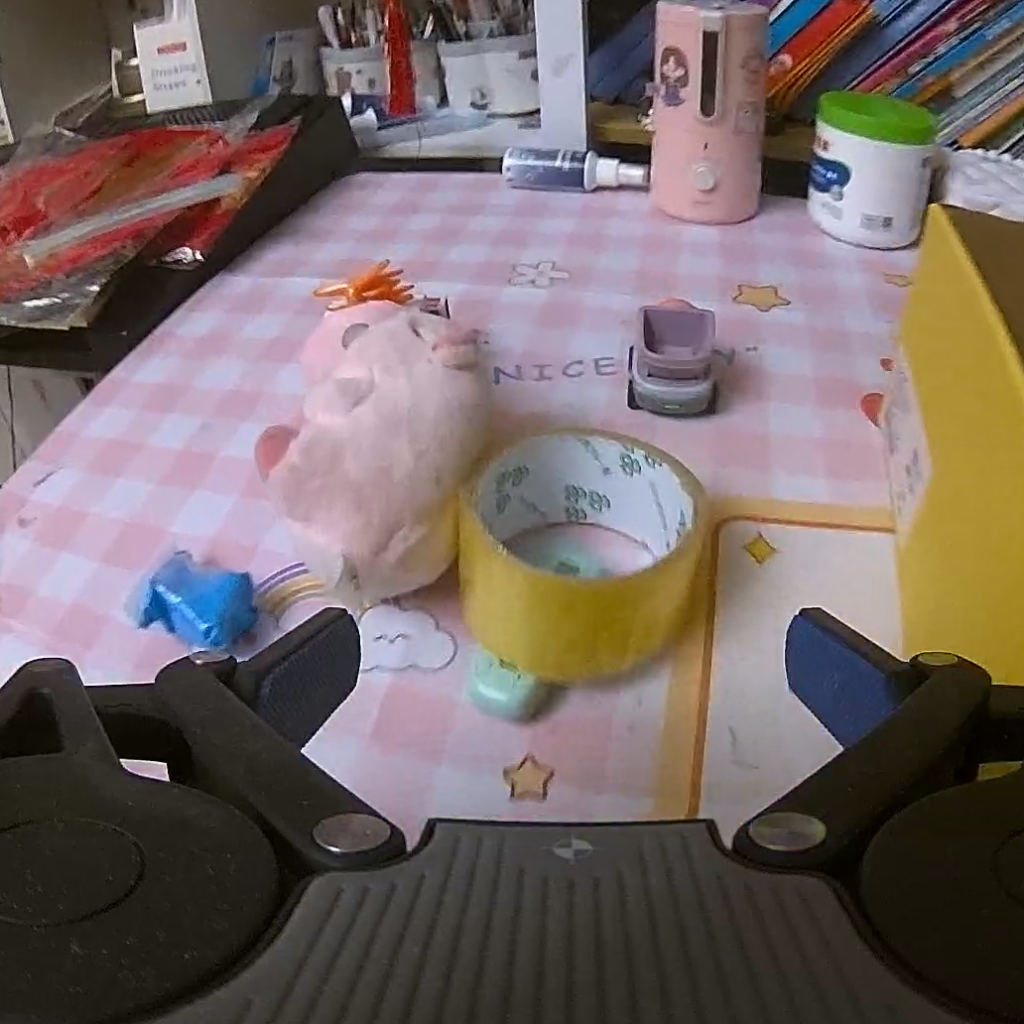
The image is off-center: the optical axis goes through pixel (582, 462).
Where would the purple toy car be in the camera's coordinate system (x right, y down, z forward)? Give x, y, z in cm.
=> 4.9, -3.4, 33.8
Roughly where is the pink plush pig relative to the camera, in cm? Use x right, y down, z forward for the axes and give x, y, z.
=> -6.1, -0.1, 23.7
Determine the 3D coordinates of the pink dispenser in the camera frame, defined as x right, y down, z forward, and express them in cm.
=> 10.0, -23.1, 47.5
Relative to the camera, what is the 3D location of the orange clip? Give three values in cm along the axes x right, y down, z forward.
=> -9.4, -7.5, 34.0
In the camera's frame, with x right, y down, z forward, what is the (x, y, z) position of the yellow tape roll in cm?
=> 0.8, 4.2, 29.6
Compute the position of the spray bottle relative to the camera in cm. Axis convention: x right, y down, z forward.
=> 0.4, -22.2, 57.2
